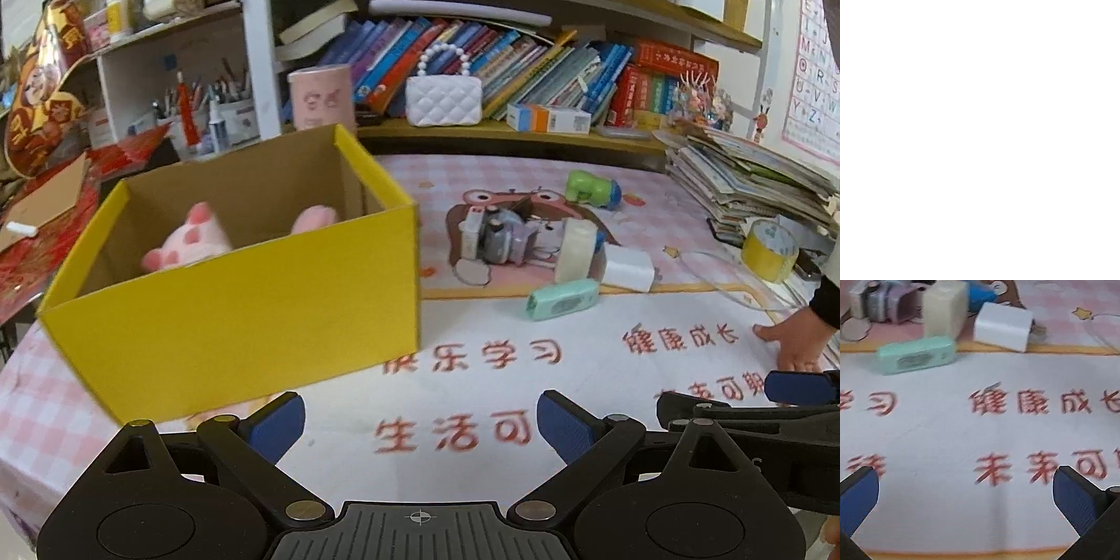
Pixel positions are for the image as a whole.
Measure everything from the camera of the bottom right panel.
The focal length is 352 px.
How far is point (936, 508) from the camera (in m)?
0.214
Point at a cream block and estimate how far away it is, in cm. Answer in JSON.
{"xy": [946, 307], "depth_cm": 29.8}
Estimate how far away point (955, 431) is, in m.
0.258
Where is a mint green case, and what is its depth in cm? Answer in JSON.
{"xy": [916, 355], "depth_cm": 29.3}
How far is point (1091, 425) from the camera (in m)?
0.266
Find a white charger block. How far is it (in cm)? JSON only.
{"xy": [1003, 326], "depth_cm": 31.3}
